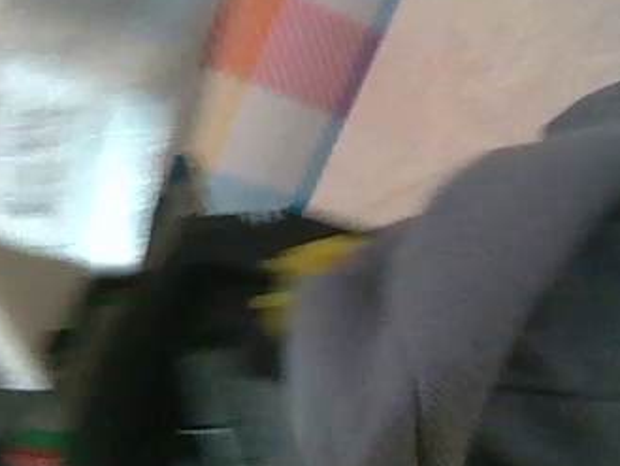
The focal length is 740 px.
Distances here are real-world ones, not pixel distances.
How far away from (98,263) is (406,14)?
0.524 metres

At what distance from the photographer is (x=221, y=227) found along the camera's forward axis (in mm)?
167

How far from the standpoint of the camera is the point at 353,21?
2.208ft

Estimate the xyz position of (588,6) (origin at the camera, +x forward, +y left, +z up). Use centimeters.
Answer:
(41.2, -15.8, 12.8)

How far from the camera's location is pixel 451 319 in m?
0.094

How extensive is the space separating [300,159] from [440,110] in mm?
216

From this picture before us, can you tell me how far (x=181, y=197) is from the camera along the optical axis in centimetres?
18.4

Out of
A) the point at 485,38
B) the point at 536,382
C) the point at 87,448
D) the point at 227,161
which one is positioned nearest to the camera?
the point at 87,448

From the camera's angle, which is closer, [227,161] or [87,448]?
[87,448]

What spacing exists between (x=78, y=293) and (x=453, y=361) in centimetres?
9.9

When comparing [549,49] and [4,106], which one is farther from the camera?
[549,49]

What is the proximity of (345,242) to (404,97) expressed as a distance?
0.421 m

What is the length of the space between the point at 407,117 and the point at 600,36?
0.179m

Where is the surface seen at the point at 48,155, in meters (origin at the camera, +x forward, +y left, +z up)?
(0.109, 0.037, 0.011)

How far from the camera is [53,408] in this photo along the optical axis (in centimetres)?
13.6

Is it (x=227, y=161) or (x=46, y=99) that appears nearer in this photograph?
(x=46, y=99)

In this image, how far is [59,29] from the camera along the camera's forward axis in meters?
0.097

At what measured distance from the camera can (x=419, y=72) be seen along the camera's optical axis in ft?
1.822

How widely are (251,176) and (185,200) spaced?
51.5cm

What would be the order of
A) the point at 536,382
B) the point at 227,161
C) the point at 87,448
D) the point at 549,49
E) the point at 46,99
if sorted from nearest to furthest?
1. the point at 46,99
2. the point at 87,448
3. the point at 536,382
4. the point at 549,49
5. the point at 227,161

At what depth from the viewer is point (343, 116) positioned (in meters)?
0.705

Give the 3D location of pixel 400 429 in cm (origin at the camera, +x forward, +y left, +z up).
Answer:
(8.1, -1.0, -2.2)

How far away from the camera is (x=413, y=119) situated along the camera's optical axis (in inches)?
21.45
